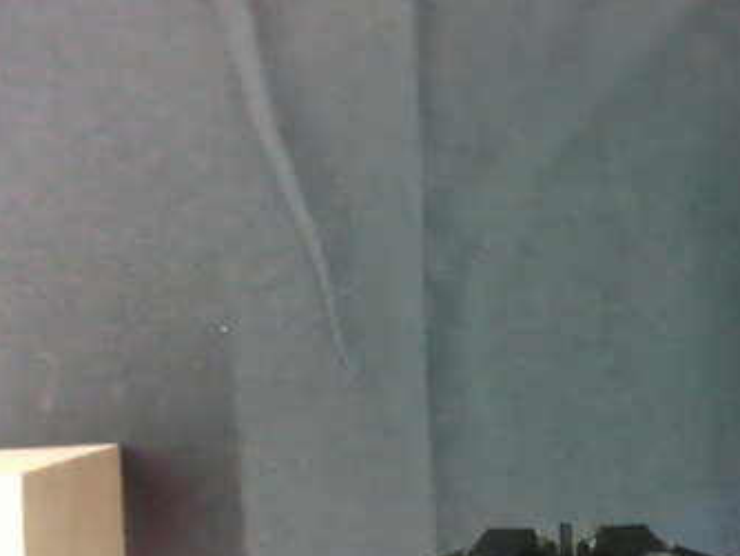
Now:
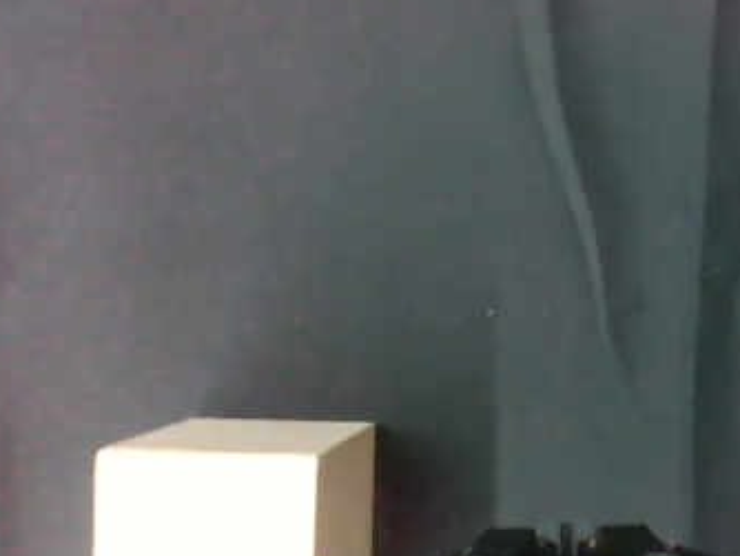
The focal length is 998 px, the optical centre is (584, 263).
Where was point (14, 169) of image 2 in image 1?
out of view
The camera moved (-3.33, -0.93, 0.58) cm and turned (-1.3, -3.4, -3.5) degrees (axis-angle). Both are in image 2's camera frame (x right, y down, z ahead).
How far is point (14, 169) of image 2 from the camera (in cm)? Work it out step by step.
Match in image 1: out of view, so can't triangulate
Depth: about 32.4 cm
